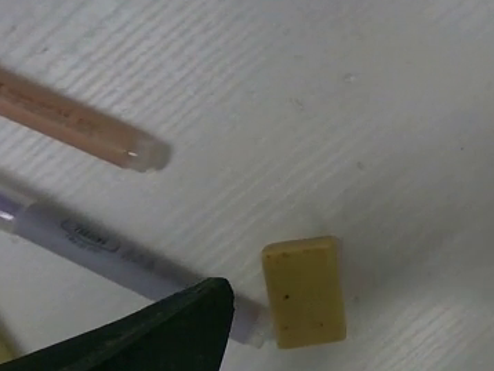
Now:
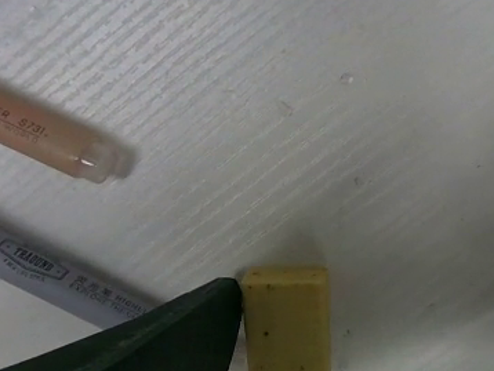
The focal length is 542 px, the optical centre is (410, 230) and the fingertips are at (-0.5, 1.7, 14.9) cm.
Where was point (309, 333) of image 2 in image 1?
[325, 292]
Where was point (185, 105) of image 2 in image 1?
[213, 105]
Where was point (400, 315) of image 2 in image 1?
[402, 278]
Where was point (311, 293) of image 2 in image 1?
[322, 257]
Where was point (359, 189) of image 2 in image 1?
[362, 172]
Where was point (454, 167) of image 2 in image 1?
[443, 151]
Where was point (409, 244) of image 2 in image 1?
[407, 217]
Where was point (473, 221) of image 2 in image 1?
[462, 196]
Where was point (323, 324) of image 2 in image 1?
[335, 285]
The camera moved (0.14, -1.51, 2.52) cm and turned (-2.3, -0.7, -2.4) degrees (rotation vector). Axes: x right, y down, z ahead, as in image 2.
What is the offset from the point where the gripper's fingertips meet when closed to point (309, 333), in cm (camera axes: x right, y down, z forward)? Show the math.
Same point in image 1: (325, 292)
Lens distortion: small
With the camera's turn undone = (325, 292) rotated by (2.3, 0.7, 2.4) degrees = (330, 267)
Shift in y = 267 - 333 = -66 px
Pixels from centre = 267 - 230 = 37 px
Depth = (focal length * move down - pixels from centre * move ahead) / shift = (542 * (-1.51) - 37 * 2.52) / (-66) = (-818.42 - 93.24) / (-66) = -911.66 / (-66) = 13.8 cm
Right of the camera = (x - centre x) * depth / focal length = (309 - 410) * 13.8 / 542 = -2.6 cm
Down from the camera = (y - centre y) * depth / focal length = (333 - 230) * 13.8 / 542 = 2.6 cm
From the fingertips = (right, down, depth) - fingertips = (-2.6, 2.6, 13.8) - (-0.5, 1.7, 14.9) = (-2.1, 0.9, -1.1) cm
Between the fingers? maybe
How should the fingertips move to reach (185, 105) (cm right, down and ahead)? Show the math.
Same point in image 1: (213, 105)
Lens distortion: small
With the camera's turn undone = (213, 105) rotated by (2.3, 0.7, 2.4) degrees = (224, 74)
Shift in x = 224 - 185 = 39 px
Pixels from centre = 224 - 410 = -186 px
Depth = (focal length * move right - pixels from centre * move ahead) / shift = (542 * 0.14 - (-186) * 2.52) / 39 = (75.88 - (-468.72)) / 39 = 544.6 / 39 = 14.0 cm
Right of the camera = (x - centre x) * depth / focal length = (185 - 410) * 14.0 / 542 = -5.8 cm
Down from the camera = (y - centre y) * depth / focal length = (105 - 230) * 14.0 / 542 = -3.2 cm
From the fingertips = (right, down, depth) - fingertips = (-5.8, -3.2, 14.0) - (-0.5, 1.7, 14.9) = (-5.3, -4.9, -0.9) cm
Between the fingers? no
